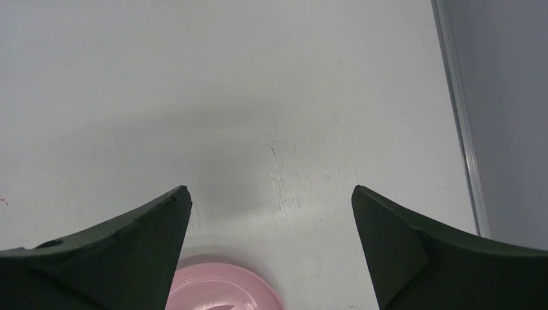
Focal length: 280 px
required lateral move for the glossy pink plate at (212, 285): left
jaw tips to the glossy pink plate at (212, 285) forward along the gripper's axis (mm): 14
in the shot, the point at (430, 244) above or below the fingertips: below
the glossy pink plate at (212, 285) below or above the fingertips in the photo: below
